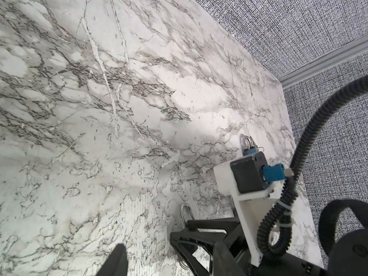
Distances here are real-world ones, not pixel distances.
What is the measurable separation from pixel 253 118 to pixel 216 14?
301 millimetres

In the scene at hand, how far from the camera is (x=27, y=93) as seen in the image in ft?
0.62

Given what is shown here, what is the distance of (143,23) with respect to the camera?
343 mm

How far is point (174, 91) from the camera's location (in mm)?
355

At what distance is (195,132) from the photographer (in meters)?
0.37

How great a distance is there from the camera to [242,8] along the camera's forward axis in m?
0.59

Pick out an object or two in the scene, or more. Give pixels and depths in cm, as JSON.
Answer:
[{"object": "shackle", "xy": [185, 212], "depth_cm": 29.7}]

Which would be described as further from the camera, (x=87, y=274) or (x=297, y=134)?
(x=297, y=134)

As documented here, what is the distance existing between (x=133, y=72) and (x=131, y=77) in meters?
0.01

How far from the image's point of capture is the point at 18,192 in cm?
16.5

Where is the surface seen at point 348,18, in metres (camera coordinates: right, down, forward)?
(0.500, -0.344, 0.658)

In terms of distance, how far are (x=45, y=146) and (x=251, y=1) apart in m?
0.62

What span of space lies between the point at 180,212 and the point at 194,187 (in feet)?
0.16

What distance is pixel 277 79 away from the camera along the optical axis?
2.670 feet

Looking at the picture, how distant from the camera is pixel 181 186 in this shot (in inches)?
12.04

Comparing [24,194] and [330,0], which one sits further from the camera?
[330,0]

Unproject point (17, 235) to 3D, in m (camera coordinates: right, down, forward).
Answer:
(-0.140, 0.077, 0.157)

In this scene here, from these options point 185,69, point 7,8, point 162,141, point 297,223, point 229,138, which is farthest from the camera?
point 297,223
